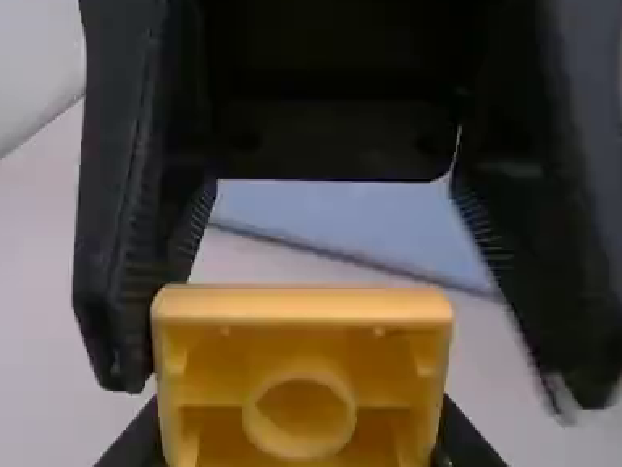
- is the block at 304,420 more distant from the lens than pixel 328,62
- no
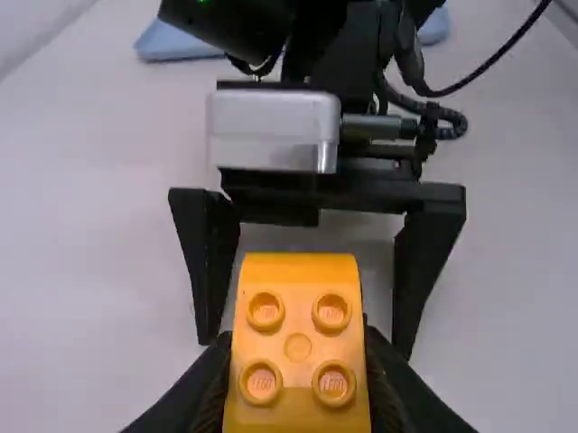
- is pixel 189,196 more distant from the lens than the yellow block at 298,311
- yes
